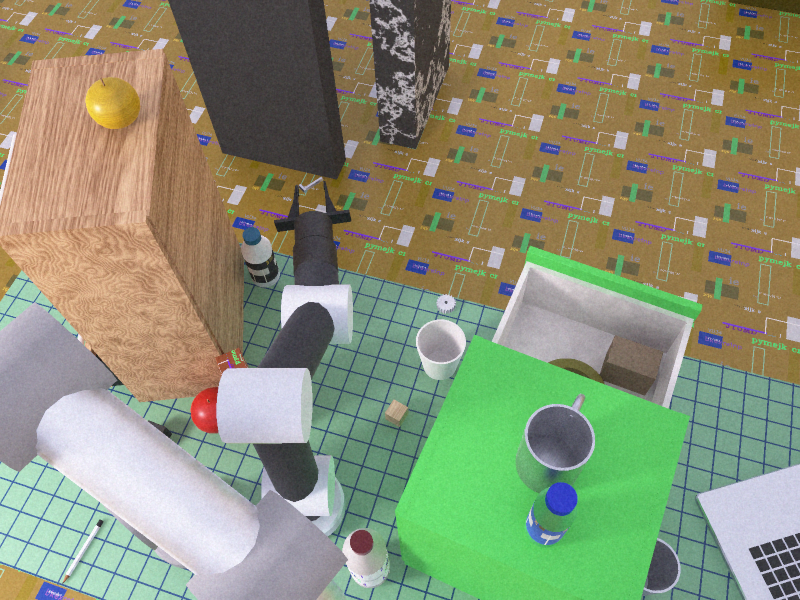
camera to the pencil near (83, 550) distance pls
A: 43.6 inches
B: 126.0 inches
C: 74.1 inches
D: 214.3 inches
-> A
Please report the distance between the lens and the cup near (440, 348).
A: 78.9 inches
B: 31.1 inches
C: 49.5 inches
-> C
How much distance separates the camera from the bottle near (551, 515)?
A: 28.6 inches
B: 14.1 inches
-> A
Quick check: how far is the pencil near (83, 550) from the bottle near (551, 515)?
A: 30.0 inches
B: 4.0 inches
C: 7.9 inches
D: 15.3 inches
-> A
From this vantage point, how far off is pixel (471, 40)?
A: 326.3 inches
B: 579.3 inches
C: 103.6 inches
D: 183.8 inches
-> C
Compute the norm of the vector from pixel (218, 566) to the cup near (440, 348).
A: 7.8 inches
B: 4.1 inches
C: 28.0 inches
D: 14.8 inches
-> C
Depth ordering question: pixel (218, 566) in front of pixel (15, 300) relative to the camera?
A: Yes
B: No
-> A
Say whether pixel (83, 446) sits closer to the lens than pixel (228, 115) does.
A: No
B: Yes
-> B
